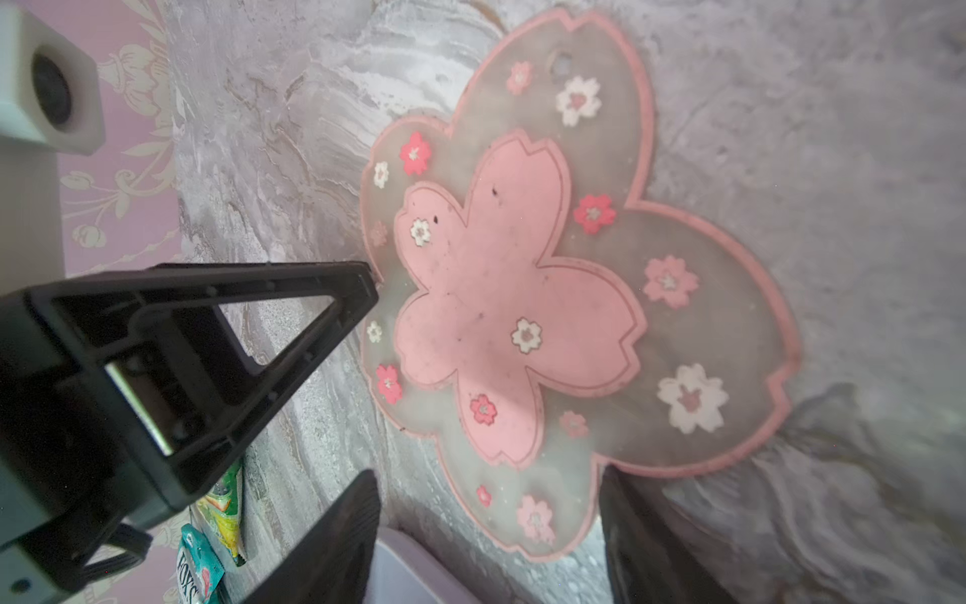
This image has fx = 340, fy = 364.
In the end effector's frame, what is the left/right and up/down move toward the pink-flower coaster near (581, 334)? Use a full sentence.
The sideways and vertical offset from the gripper's axis to the pink-flower coaster near (581, 334) is 2.8 centimeters to the right and 3.5 centimeters up.
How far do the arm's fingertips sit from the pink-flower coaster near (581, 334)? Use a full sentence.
The separation between the fingertips and the pink-flower coaster near (581, 334) measures 4.9 centimeters.
